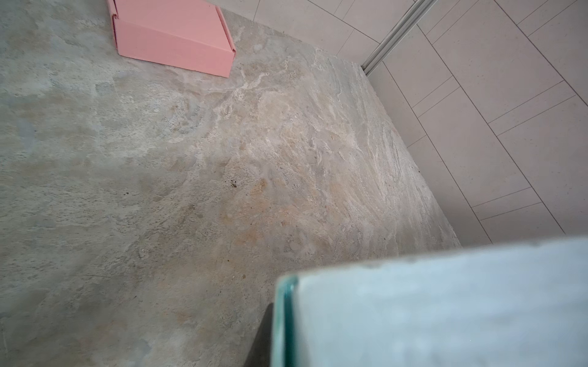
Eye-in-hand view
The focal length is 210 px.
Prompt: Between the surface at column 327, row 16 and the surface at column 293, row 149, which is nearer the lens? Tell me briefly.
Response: Looks like the surface at column 293, row 149.

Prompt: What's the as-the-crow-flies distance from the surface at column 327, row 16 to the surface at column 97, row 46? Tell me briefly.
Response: Straight line: 546 millimeters.

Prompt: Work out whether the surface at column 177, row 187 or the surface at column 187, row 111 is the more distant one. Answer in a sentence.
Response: The surface at column 187, row 111 is further.

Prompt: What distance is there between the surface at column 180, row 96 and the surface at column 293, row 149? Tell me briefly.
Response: ~188 millimeters

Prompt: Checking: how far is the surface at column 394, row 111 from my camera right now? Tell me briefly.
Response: Around 721 millimeters.

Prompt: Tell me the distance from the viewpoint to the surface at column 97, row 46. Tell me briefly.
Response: Depth: 256 millimeters.

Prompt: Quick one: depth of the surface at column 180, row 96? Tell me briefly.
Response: Around 289 millimeters.

